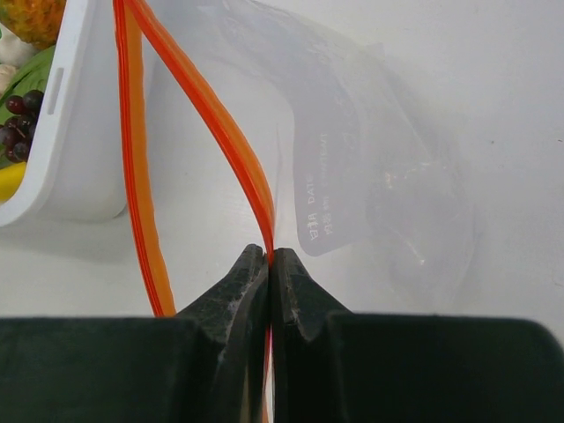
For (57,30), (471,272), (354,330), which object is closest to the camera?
(354,330)

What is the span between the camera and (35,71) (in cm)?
42.1

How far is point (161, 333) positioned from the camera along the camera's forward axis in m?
0.037

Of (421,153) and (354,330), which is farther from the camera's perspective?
(421,153)

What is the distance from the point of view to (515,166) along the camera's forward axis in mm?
326

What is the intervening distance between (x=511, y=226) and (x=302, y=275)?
277 mm

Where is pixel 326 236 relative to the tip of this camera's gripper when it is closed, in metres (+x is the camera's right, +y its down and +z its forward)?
(0.047, 0.006, 0.214)

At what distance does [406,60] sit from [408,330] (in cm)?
38.4

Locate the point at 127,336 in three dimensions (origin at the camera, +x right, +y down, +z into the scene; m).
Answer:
(-0.014, 0.011, 0.033)

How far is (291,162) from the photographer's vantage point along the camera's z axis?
15.35 inches

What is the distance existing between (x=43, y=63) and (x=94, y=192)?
19.5cm

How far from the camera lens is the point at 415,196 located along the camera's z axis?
34.5cm

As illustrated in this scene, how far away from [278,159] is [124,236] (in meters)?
0.189

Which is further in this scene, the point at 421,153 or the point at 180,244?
the point at 180,244

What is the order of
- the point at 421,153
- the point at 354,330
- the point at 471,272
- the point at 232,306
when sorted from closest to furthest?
the point at 354,330 → the point at 232,306 → the point at 471,272 → the point at 421,153

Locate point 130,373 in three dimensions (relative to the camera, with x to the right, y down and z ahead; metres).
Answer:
(-0.013, 0.014, 0.032)

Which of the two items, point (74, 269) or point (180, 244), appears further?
point (74, 269)

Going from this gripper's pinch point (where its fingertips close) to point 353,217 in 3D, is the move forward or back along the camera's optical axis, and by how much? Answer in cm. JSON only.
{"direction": "forward", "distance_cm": 21.2}

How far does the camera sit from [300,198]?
0.382 meters

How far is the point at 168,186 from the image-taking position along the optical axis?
410 mm

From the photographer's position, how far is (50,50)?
0.436 metres

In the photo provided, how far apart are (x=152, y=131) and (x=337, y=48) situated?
0.221 metres

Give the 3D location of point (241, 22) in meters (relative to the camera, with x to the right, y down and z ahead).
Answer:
(-0.046, -0.213, 0.426)

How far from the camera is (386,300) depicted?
13.15 inches

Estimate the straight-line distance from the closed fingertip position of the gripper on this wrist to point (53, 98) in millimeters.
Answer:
237

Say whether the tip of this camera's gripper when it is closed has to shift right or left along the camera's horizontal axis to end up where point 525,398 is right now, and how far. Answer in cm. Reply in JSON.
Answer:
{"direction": "right", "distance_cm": 2.4}

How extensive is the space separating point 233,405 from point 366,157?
325 millimetres
